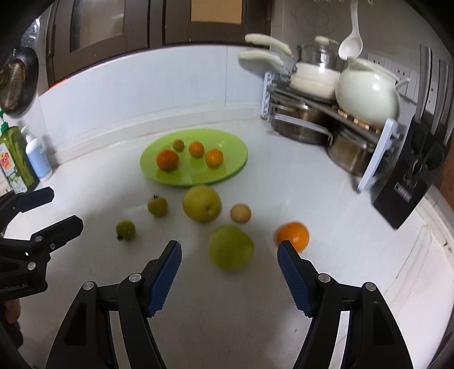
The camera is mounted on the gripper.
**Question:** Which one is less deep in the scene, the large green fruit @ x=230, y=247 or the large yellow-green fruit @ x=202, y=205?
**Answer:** large green fruit

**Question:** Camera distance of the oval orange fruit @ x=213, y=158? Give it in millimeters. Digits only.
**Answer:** 310

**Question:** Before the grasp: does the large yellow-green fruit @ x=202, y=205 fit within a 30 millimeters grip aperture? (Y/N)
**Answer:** N

